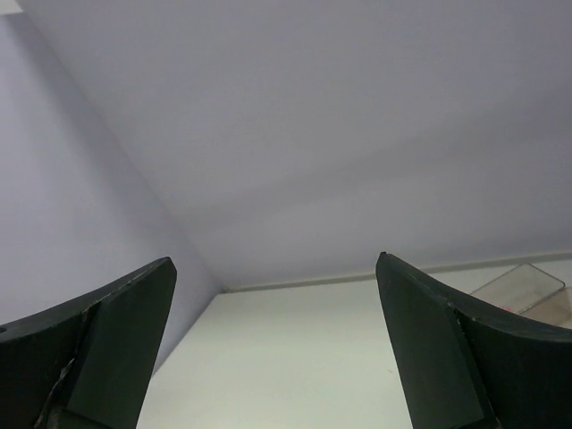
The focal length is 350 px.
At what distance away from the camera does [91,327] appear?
3.40 inches

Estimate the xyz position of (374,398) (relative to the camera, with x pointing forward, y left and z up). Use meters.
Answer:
(0.558, -0.139, -0.288)

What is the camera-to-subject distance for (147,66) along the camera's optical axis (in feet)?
2.677

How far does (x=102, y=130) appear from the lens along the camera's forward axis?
979mm

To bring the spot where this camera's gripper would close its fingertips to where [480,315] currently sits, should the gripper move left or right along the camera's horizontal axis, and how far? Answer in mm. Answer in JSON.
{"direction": "right", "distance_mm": 50}

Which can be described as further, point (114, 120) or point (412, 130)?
point (114, 120)

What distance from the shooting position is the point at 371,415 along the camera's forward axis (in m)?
0.536

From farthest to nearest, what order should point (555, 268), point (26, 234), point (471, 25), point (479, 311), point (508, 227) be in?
point (26, 234) → point (508, 227) → point (555, 268) → point (471, 25) → point (479, 311)

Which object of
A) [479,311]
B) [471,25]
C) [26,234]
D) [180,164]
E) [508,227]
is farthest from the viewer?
[180,164]

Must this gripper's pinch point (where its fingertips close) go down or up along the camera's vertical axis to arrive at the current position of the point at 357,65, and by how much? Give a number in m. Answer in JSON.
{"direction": "up", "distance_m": 0.287}

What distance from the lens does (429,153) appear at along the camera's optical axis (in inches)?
25.70

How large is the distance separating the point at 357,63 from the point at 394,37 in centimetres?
7.3

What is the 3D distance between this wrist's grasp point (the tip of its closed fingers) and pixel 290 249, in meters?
0.803

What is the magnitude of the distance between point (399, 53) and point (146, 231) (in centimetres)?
80.8

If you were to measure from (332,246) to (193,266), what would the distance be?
0.492 metres

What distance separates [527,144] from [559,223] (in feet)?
0.542

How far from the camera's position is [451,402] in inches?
3.27

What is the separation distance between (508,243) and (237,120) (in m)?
0.616

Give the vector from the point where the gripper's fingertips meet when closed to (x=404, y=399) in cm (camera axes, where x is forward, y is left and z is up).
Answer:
(38.3, -18.3, -25.9)

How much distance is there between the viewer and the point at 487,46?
1.734ft

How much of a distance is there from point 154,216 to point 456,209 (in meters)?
0.818

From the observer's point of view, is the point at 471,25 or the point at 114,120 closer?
the point at 471,25

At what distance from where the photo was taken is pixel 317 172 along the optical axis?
77.8cm

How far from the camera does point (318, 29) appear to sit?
2.021 ft

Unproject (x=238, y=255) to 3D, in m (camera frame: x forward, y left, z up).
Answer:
(1.055, 0.147, -0.114)

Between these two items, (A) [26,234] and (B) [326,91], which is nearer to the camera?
(B) [326,91]

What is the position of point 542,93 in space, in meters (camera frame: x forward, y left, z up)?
(0.531, -0.387, 0.188)
